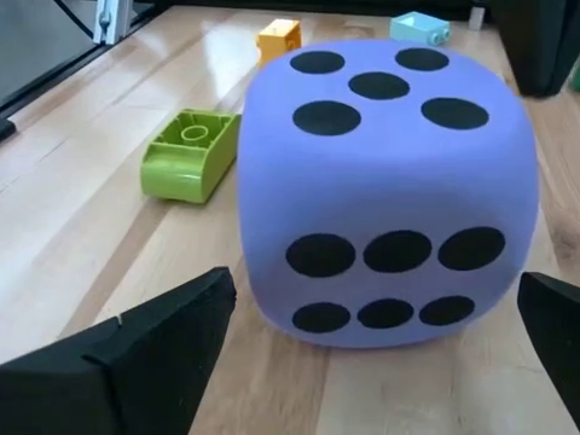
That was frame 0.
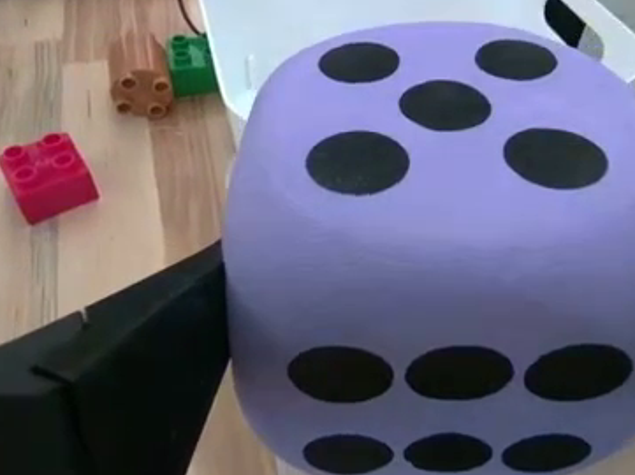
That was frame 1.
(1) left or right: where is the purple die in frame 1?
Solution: right
